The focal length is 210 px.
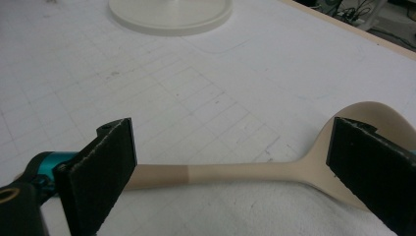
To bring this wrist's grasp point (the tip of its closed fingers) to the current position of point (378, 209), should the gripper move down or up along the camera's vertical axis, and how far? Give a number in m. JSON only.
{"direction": "down", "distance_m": 0.023}

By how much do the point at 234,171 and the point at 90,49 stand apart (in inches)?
9.52

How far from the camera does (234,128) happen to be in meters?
0.205

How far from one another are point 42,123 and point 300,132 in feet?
0.803

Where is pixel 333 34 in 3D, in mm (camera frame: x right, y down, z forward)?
(195, -128, 328)

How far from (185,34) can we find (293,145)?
212 mm

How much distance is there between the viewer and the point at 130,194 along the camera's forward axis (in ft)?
0.525

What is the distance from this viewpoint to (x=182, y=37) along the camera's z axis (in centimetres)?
30.3

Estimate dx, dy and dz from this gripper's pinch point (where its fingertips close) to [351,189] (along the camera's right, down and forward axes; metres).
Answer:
(0.045, 0.020, -0.033)

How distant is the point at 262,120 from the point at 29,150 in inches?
8.29

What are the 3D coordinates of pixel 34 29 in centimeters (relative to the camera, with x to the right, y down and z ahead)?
(-24.4, -12.4, 29.9)

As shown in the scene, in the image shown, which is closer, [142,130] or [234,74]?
[142,130]

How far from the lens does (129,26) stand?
0.309 meters

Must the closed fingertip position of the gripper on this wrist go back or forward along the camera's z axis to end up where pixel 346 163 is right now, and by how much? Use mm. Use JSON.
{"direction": "back", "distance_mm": 31}

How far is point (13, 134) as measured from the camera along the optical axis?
0.620ft

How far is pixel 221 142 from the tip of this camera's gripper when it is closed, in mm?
83

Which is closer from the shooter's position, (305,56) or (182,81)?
(182,81)

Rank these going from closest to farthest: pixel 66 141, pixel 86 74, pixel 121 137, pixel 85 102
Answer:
pixel 121 137
pixel 66 141
pixel 85 102
pixel 86 74

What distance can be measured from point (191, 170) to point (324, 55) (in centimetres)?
24.7

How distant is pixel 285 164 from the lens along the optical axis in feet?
0.582

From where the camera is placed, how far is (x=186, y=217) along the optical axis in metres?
0.152

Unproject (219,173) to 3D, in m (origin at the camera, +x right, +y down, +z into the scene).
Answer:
(0.009, 0.044, 0.168)

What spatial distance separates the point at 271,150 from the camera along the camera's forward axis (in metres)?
0.191

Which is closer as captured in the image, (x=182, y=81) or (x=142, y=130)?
(x=142, y=130)

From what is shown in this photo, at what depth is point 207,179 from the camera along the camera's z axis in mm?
166

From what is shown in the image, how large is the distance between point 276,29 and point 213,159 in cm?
24.8

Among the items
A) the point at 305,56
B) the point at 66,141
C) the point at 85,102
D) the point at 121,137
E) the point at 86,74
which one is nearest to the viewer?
the point at 121,137
